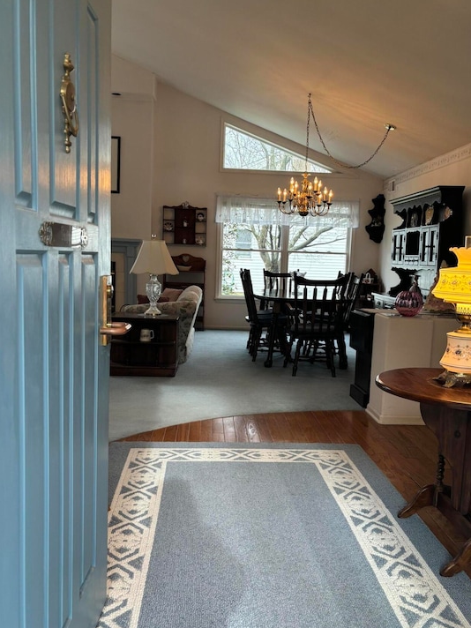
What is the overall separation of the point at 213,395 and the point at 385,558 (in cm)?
260

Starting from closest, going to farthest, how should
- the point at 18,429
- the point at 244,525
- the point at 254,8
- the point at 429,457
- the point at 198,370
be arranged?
the point at 18,429, the point at 244,525, the point at 429,457, the point at 254,8, the point at 198,370

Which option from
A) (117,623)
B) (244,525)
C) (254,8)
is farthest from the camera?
(254,8)

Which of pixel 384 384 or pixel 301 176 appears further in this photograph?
pixel 301 176

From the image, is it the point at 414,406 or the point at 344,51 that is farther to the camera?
the point at 344,51

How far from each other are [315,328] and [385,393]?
1.77 m

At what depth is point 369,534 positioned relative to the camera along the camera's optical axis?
7.52 feet

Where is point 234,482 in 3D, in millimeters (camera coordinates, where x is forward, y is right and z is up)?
(2789, -6, -883)

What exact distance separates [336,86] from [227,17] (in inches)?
50.4

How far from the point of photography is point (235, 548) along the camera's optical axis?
7.08 ft

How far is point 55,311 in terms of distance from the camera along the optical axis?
1.15m

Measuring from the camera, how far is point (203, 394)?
4580 mm

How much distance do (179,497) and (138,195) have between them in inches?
254

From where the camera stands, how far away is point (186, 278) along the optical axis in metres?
8.79

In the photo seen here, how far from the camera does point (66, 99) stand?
1.16m

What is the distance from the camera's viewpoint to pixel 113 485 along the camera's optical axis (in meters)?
2.72

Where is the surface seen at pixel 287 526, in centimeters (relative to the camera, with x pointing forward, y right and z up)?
(235, 23, -94)

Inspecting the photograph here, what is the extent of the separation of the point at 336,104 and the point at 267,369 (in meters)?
3.05

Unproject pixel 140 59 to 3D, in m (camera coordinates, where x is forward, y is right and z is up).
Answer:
(7.76, -1.36, 3.65)

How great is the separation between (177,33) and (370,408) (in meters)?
4.66

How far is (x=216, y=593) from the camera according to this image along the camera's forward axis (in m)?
1.85

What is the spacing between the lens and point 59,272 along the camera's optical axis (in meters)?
1.17
